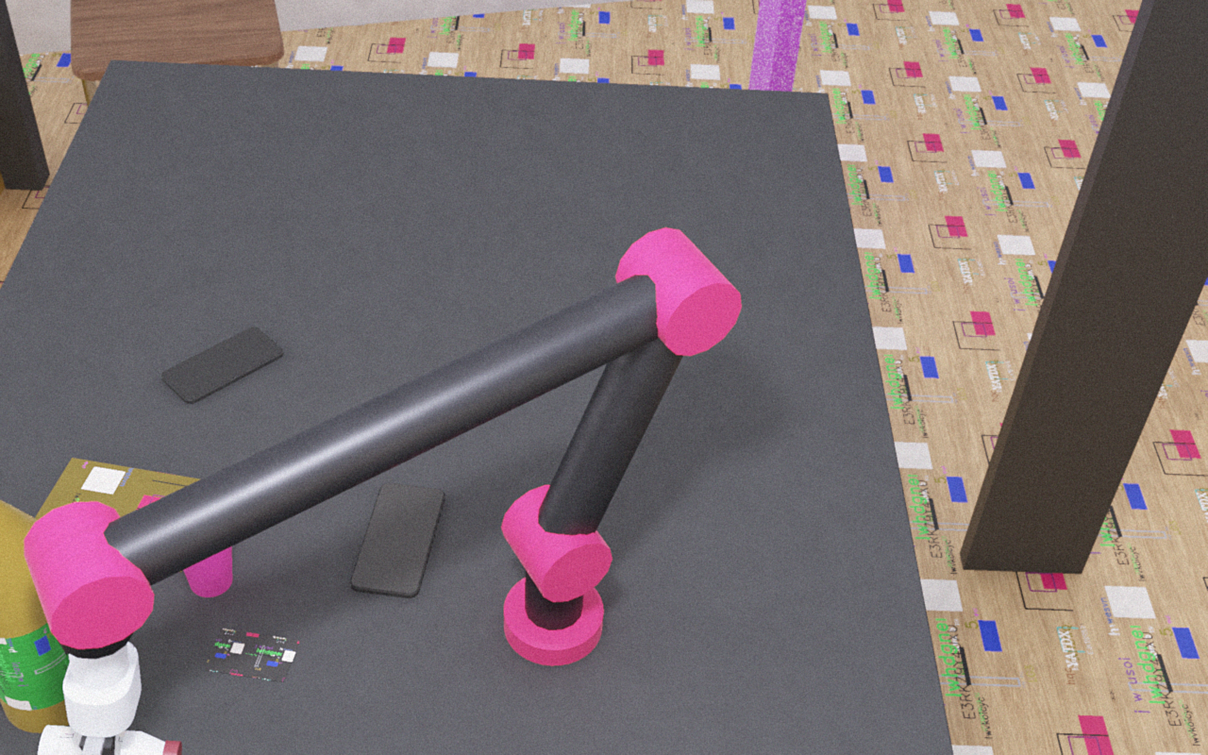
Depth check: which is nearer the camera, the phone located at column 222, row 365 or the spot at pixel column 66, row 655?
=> The spot at pixel column 66, row 655.
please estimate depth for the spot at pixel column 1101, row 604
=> Maybe 8.9 feet.
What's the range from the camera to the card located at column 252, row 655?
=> About 5.0 feet.
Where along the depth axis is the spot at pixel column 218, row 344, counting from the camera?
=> The spot at pixel column 218, row 344 sits about 6.1 feet away.
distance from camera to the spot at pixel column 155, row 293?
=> I'd say 6.4 feet.
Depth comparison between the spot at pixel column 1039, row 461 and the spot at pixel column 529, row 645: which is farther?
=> The spot at pixel column 1039, row 461 is farther.
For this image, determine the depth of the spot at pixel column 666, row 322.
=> I'd estimate 4.2 feet.
